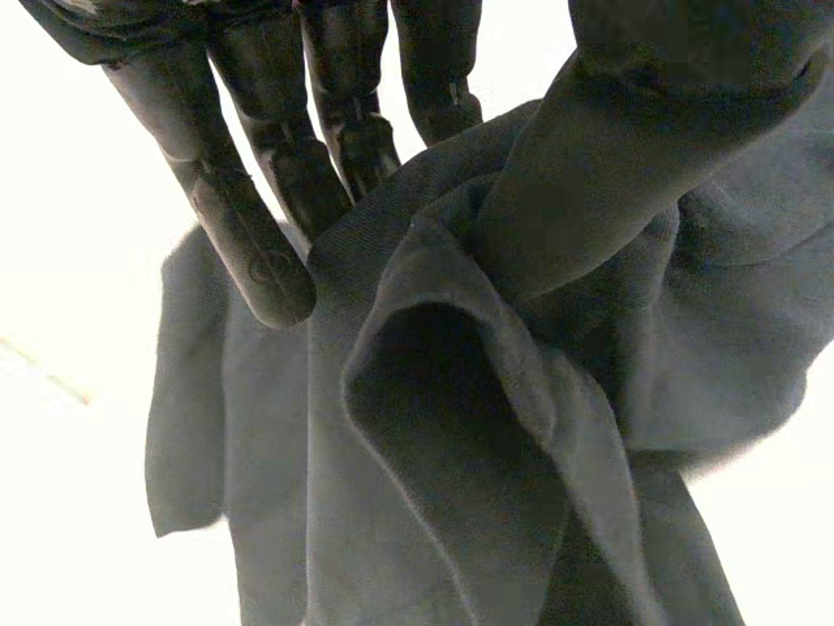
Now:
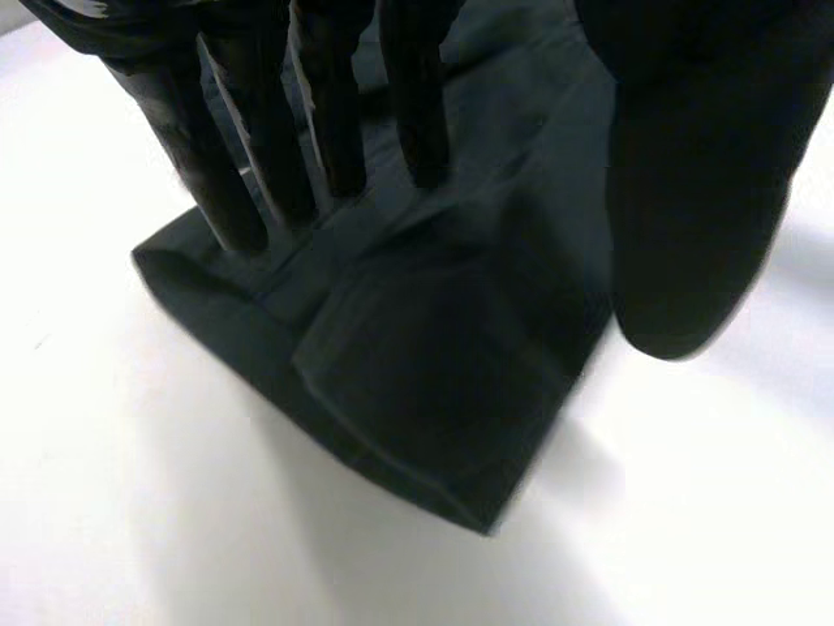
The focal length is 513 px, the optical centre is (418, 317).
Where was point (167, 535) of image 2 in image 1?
out of view
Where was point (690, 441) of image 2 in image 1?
out of view
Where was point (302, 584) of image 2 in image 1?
out of view
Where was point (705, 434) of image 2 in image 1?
out of view
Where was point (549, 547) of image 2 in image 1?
out of view
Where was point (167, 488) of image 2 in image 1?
out of view
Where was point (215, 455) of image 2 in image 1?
out of view
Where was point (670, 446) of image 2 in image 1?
out of view
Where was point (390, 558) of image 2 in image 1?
out of view
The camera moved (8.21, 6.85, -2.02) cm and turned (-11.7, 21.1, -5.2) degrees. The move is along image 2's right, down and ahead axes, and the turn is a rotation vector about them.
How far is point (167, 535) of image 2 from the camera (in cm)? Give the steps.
Same point in image 1: out of view, so can't triangulate
Depth ≈ 20.1 cm
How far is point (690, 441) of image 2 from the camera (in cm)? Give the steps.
Same point in image 1: out of view, so can't triangulate
Depth ≈ 19.1 cm
